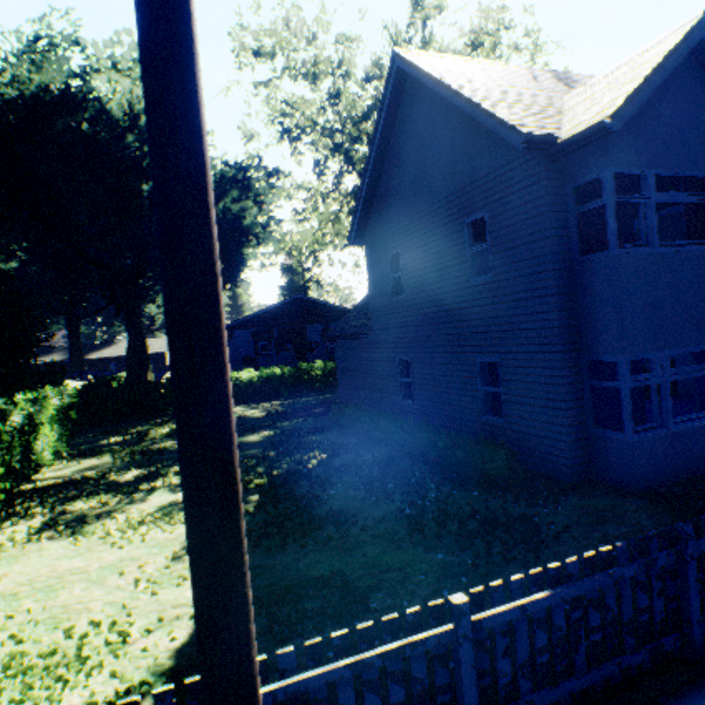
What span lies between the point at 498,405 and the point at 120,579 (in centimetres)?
900

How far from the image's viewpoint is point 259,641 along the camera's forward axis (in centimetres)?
627

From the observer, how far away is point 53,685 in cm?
582

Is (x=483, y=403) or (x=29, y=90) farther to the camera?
(x=29, y=90)

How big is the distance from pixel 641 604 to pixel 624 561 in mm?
472

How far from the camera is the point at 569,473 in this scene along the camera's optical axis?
10546 mm

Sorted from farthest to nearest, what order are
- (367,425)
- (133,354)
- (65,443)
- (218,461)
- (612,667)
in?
(133,354) → (65,443) → (367,425) → (612,667) → (218,461)

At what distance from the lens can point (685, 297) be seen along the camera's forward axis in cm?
1008

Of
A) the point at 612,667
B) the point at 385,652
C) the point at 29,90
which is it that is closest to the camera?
the point at 385,652

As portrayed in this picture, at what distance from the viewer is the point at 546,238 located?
10.5 meters

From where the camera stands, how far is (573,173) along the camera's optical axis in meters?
10.3

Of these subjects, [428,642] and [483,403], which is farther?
[483,403]

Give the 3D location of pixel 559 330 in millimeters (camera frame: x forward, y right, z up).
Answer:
(10467, 4213, 447)

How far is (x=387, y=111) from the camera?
52.2ft

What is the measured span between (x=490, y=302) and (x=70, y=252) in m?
37.9

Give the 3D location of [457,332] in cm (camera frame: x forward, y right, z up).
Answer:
(1420, 286, 56)

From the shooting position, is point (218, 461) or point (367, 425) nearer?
point (218, 461)

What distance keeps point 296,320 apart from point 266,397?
7.29 m

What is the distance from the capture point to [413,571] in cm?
754

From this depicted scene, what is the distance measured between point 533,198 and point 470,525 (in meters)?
6.62

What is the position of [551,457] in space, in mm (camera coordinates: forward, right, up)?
(11025, 4235, -2201)

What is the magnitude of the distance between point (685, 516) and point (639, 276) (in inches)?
171

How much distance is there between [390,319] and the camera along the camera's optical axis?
18350 mm
